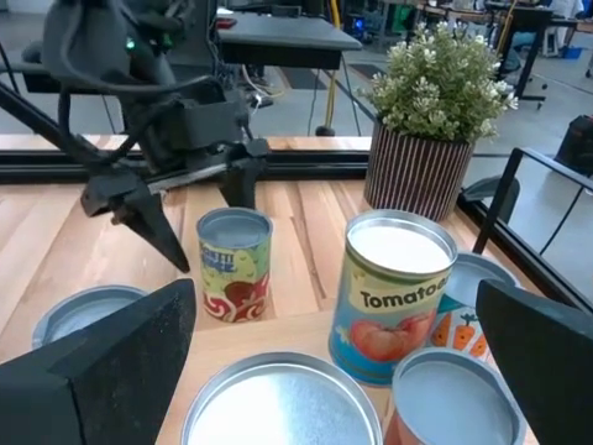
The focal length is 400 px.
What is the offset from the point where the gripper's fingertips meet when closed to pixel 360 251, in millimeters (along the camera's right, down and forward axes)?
(23, -3, 117)

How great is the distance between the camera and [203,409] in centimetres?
14.1

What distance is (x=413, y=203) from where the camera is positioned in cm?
51.3

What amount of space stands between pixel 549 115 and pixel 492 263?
4.037 meters

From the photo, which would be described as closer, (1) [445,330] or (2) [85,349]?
(2) [85,349]

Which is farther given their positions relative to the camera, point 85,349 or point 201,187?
point 201,187

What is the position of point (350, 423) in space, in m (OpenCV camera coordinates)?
(0.019, 0.072, 0.142)

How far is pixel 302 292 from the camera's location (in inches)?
15.86

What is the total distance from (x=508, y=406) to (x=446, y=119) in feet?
1.072

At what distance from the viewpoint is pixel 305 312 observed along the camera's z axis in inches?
14.93

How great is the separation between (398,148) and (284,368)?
381mm

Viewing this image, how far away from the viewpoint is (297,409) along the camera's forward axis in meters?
0.144

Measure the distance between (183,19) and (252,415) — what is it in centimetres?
32.7

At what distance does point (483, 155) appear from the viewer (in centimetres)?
278.5

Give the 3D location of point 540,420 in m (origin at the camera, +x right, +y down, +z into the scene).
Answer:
(0.052, 0.043, 0.084)

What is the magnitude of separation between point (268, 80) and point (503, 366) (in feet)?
12.880

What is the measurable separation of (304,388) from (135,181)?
0.235 metres

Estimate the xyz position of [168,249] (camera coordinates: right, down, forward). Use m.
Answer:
(-0.109, 0.023, 0.345)

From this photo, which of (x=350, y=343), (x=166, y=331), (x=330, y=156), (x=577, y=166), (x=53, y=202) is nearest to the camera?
(x=166, y=331)

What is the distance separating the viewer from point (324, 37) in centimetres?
91.2

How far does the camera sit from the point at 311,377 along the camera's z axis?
6.13 inches

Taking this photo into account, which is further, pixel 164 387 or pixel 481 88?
pixel 481 88

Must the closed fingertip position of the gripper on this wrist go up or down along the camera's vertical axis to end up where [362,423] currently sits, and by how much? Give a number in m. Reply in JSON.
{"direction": "down", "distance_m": 0.053}

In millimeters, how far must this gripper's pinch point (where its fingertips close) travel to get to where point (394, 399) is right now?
113

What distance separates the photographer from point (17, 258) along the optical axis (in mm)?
415

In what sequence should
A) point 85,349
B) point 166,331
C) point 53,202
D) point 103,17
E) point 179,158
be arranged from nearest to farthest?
point 85,349, point 166,331, point 103,17, point 179,158, point 53,202

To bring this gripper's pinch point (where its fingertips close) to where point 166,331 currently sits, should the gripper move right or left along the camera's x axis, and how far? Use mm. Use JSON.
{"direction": "left", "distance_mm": 41}
